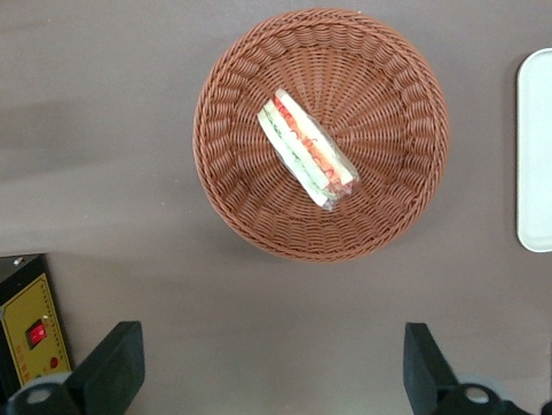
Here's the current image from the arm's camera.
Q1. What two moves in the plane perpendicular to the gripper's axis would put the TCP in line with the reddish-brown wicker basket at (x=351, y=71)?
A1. 6.3 centimeters to the right, 12.7 centimeters up

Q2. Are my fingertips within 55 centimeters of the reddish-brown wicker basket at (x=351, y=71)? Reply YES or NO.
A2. YES

